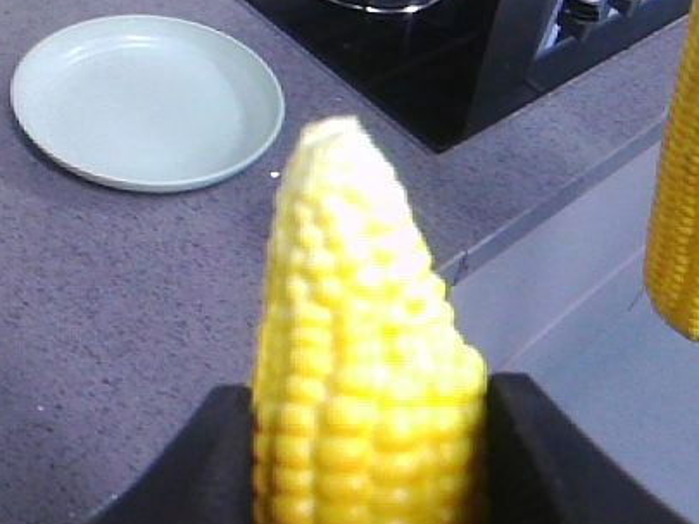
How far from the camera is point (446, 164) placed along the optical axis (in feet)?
2.24

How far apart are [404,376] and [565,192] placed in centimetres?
62.2

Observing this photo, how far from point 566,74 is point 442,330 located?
0.73 metres

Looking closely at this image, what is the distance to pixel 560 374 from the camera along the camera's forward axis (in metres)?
1.59

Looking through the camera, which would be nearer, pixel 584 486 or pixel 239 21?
pixel 584 486

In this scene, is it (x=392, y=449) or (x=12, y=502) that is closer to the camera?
(x=392, y=449)

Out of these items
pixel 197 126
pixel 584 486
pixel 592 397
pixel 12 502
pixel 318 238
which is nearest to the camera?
pixel 584 486

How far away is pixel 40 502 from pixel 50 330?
110mm

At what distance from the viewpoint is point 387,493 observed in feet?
0.34

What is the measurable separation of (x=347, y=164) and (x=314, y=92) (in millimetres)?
618

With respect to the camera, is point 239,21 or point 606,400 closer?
point 239,21

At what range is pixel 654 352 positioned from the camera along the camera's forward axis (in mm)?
1707

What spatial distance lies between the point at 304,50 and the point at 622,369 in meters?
1.16

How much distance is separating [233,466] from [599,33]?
2.752 ft

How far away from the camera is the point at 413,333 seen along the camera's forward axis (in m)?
0.11

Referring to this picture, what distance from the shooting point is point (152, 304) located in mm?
546

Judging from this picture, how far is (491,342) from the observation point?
35.70 inches

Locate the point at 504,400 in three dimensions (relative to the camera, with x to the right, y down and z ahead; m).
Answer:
(0.019, 0.017, 0.106)

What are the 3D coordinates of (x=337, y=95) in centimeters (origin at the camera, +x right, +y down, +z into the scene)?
(-1.0, -14.1, 71.5)

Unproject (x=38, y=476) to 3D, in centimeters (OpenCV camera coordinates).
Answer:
(-16.3, 11.3, 45.9)

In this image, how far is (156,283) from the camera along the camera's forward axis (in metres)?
0.56

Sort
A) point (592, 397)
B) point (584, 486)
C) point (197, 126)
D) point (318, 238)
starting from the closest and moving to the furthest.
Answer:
point (584, 486) < point (318, 238) < point (197, 126) < point (592, 397)

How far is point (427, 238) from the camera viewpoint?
627mm
